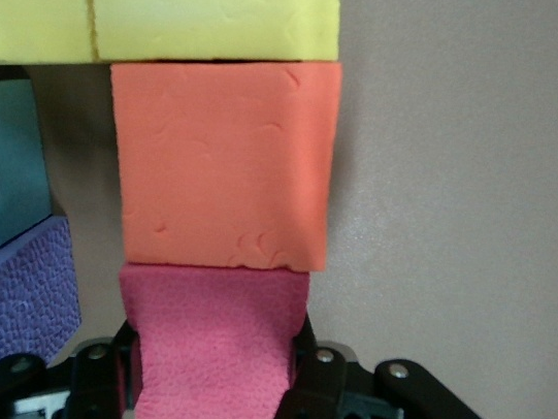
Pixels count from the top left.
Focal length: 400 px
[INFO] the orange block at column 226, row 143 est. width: 60 millimeters.
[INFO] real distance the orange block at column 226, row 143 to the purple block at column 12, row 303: 103 millimeters.
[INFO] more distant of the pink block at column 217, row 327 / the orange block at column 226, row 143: The pink block.
